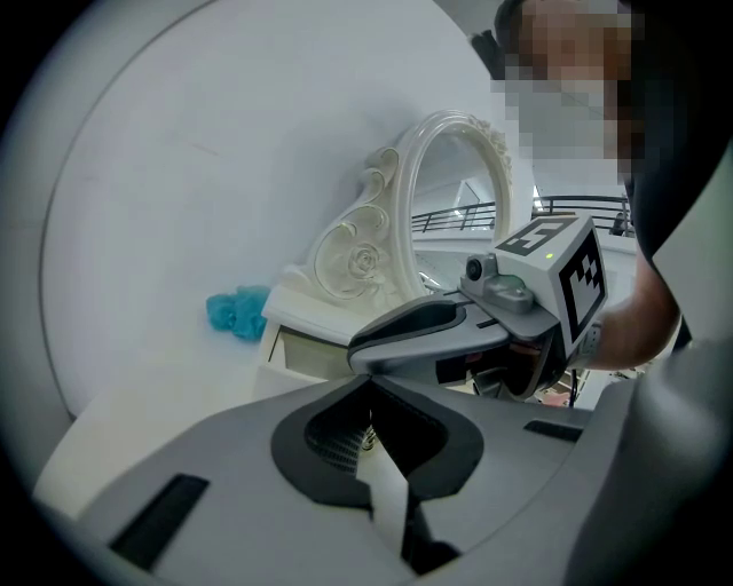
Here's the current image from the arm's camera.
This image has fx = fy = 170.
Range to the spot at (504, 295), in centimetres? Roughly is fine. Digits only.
10
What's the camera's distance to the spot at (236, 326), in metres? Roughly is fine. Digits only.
0.22
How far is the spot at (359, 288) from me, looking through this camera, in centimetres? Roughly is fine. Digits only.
32
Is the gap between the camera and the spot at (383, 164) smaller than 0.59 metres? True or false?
True.
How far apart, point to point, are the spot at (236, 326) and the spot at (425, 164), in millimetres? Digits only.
520
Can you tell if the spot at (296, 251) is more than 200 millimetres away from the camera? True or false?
True.
